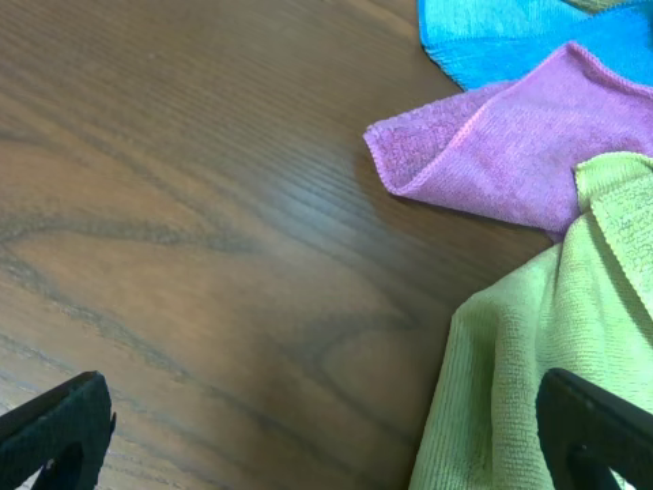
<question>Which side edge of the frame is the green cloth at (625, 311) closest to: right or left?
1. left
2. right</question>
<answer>2</answer>
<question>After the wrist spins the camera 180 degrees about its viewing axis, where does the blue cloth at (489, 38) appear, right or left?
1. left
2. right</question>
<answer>1</answer>
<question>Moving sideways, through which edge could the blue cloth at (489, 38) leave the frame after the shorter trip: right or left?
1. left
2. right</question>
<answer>2</answer>
